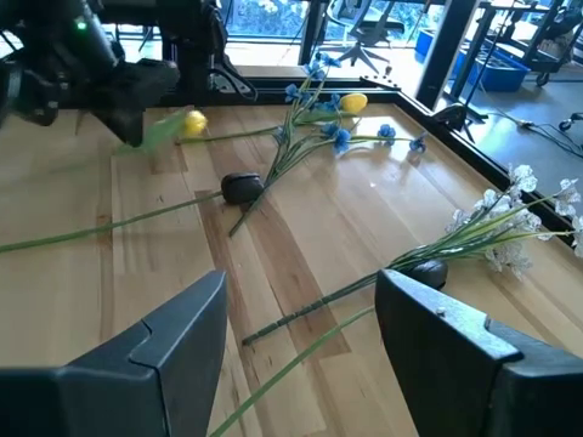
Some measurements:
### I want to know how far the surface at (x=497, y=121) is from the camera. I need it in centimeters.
It's 322.7 cm away.

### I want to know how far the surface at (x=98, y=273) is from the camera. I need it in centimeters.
It's 33.5 cm away.

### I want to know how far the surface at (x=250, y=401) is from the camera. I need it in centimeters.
It's 27.3 cm away.

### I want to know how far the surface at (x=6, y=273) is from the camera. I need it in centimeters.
It's 31.8 cm away.

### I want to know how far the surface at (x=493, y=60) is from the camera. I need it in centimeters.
It's 367.2 cm away.

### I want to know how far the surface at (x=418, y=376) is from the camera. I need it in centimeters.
It's 8.4 cm away.

